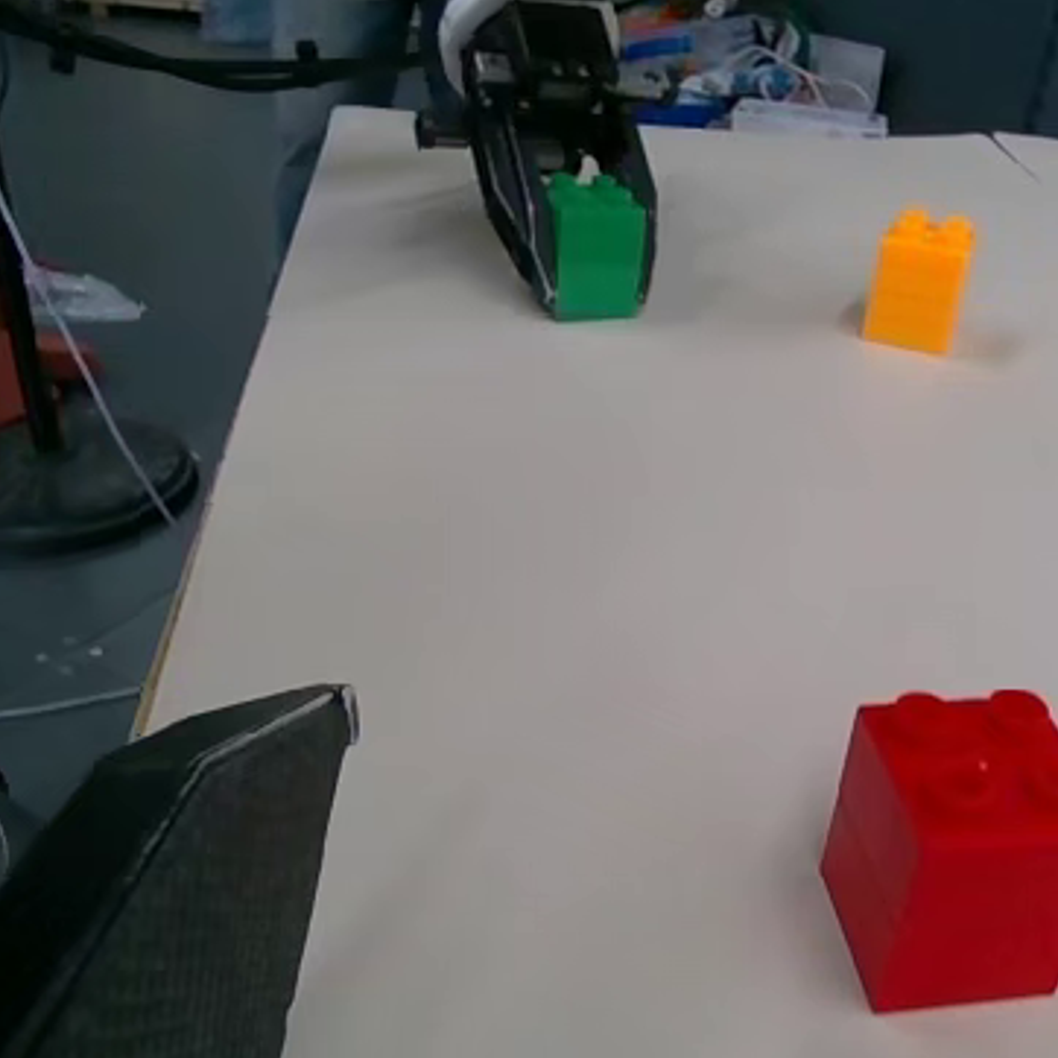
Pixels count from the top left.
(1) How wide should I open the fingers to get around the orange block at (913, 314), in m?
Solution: 0.031 meters
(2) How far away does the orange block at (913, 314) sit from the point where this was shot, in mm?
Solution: 404 millimeters
